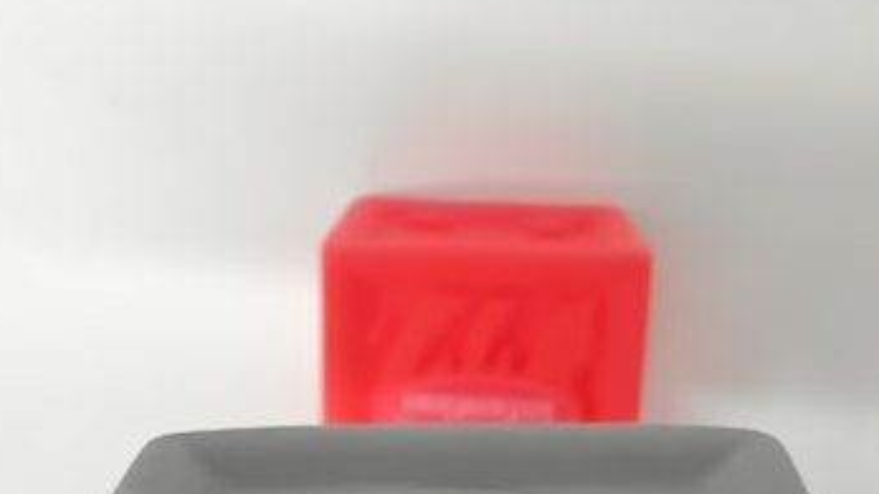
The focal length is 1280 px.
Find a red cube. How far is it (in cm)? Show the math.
Position in the image: (464, 310)
Edges: (325, 310), (644, 310)
Size in pixels = 644 - 325 = 319 px
True size ~ 5.3 cm
Depth = focal length * true size / size in pixels = 1280 * 5.3 / 319 = 21.3 cm
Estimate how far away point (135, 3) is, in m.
0.25
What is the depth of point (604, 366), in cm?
21.3
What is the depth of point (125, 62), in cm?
25.0
